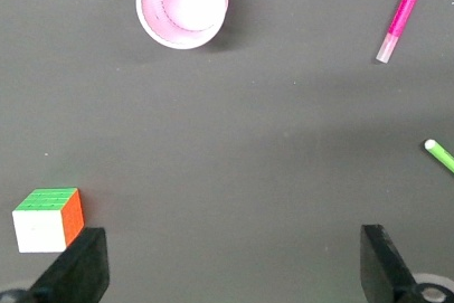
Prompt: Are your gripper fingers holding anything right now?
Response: No, they're empty.

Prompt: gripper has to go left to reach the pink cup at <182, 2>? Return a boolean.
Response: True

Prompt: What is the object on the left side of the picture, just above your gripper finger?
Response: A puzzle cube.

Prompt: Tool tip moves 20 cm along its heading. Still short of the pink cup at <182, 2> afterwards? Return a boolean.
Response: True

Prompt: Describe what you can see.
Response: A grey surface holds a puzzle cube, a round pink and white container, and pink and green pens or markers, with two black gripper fingers at the bottom edge.

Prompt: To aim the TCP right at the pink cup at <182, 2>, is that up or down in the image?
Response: Looks like up.

